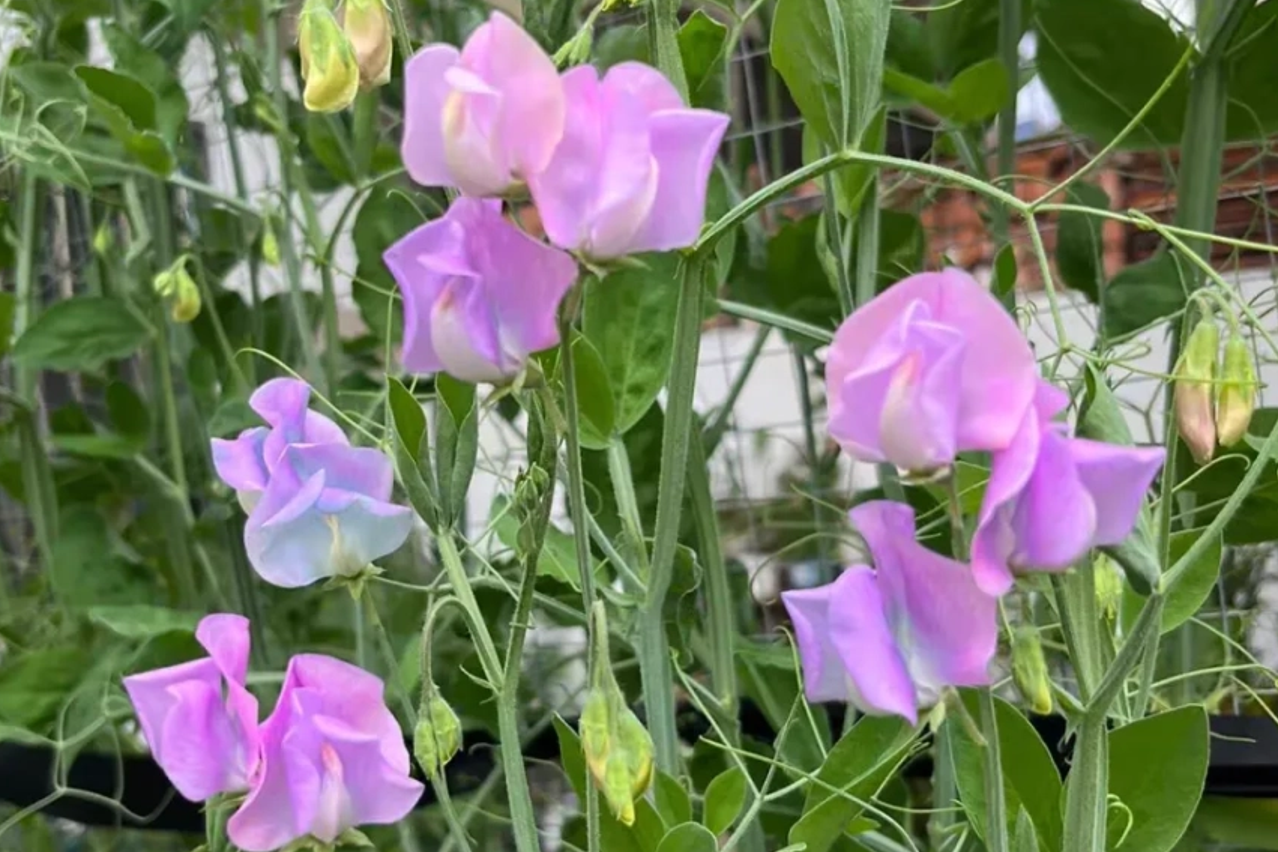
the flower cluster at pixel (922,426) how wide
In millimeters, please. 65
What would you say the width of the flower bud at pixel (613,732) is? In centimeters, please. 1.2
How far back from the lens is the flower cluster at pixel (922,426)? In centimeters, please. 32.6
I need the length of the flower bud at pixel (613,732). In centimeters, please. 3.8
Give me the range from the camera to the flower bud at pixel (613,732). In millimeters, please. 369
